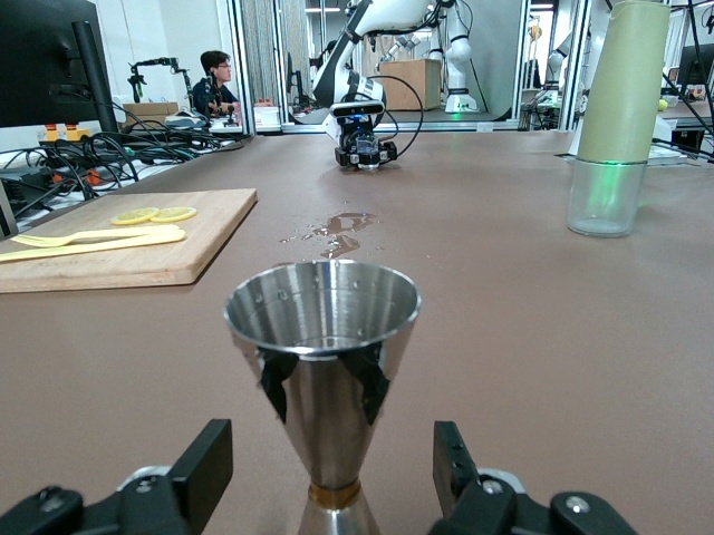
The camera sees the jigger at <324, 379> at a depth of ninety-six millimetres.
Straight-line distance, the jigger at <324, 379> to the point at <624, 260>: four hundred thirty-one millimetres.
The actual distance between the point at <114, 387> and the point at <210, 196> is close to four hundred forty-three millimetres.
The depth at the point at <92, 389> is two hundred fifty-eight millimetres.
Between the point at <114, 387> and the point at <290, 389>, the one lying at greater depth is the point at <114, 387>.
The depth of the point at <433, 251> is four hundred sixty-four millimetres.
